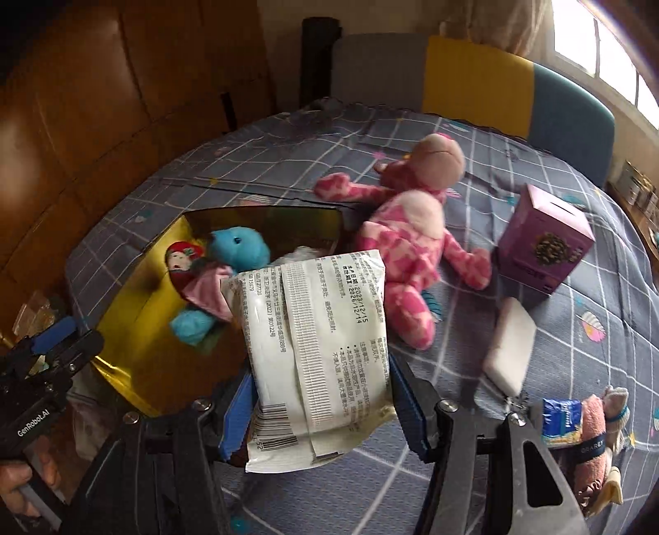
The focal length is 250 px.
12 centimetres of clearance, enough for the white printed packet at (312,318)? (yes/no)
Yes

